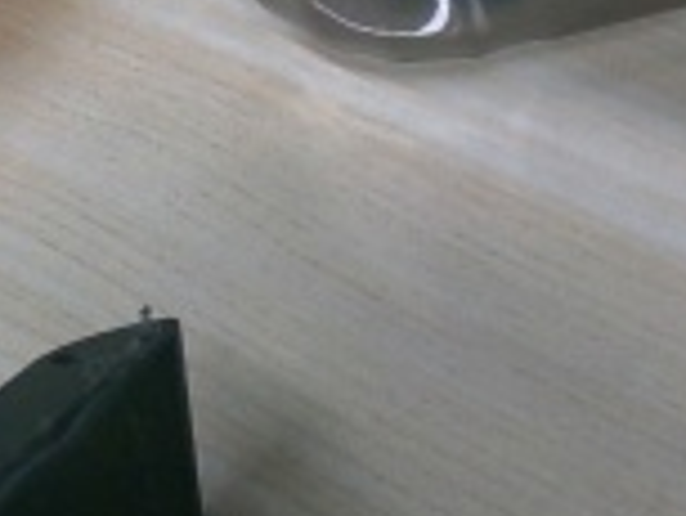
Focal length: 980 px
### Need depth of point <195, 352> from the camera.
4.4 in

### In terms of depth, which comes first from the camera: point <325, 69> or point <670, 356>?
point <670, 356>

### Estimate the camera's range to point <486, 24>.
4.8 in

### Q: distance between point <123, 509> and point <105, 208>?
2.2 in

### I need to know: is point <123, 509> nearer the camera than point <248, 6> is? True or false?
true

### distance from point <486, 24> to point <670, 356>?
1.9 in

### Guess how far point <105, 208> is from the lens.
4.9 in

